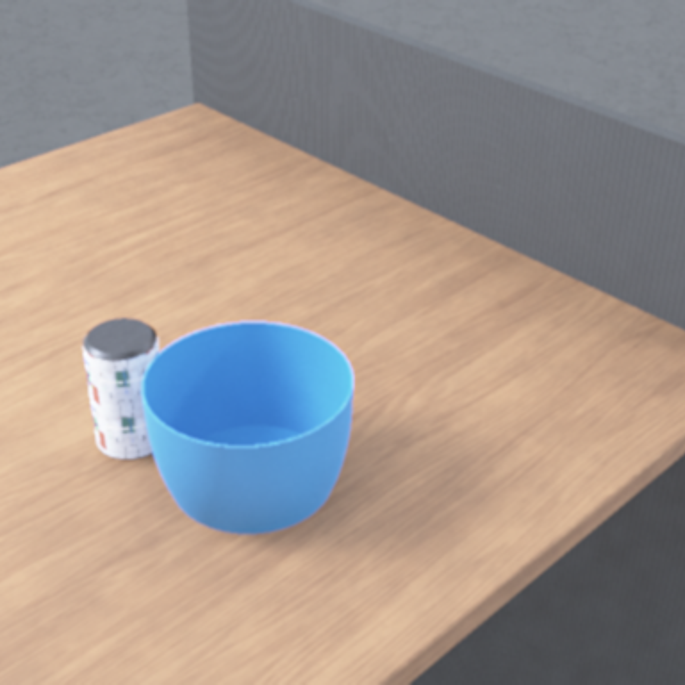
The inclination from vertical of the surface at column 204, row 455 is 1°.
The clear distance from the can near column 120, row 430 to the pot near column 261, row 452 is 6 millimetres.
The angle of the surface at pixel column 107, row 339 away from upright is 90°.
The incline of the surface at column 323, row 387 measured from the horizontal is 84°.
